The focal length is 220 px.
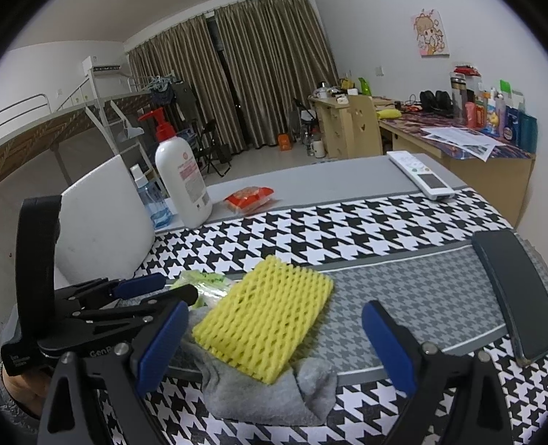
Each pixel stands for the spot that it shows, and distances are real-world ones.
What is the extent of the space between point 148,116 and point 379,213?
34.3 centimetres

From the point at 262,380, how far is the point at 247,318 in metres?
0.044

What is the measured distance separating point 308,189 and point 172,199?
0.213m

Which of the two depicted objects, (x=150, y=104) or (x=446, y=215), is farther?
(x=150, y=104)

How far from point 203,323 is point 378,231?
0.669ft

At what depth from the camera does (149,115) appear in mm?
258

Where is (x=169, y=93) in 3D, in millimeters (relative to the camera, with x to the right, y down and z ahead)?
(-1335, -1699, 2321)

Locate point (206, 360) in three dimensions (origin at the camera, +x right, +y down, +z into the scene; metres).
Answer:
(-0.049, 0.098, 0.133)

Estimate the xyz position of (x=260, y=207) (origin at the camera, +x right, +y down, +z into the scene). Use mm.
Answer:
(-21, -23, 338)

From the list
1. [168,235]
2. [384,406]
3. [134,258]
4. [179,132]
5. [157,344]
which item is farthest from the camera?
[179,132]

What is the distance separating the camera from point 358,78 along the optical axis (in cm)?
208.4

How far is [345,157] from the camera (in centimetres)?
168.9

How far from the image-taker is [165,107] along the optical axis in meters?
3.148

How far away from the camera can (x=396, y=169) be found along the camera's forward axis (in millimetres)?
357

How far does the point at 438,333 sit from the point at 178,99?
358.9 centimetres

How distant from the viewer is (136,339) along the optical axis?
0.068m

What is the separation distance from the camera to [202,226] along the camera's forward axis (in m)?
0.340

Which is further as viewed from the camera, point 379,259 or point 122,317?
point 379,259

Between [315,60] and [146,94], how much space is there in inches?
96.94

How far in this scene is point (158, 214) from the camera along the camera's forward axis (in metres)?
0.367

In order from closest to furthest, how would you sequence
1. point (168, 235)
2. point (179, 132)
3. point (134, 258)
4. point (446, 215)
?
point (446, 215) → point (134, 258) → point (168, 235) → point (179, 132)

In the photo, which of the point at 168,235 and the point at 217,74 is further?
the point at 217,74

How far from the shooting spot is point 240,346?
0.396ft
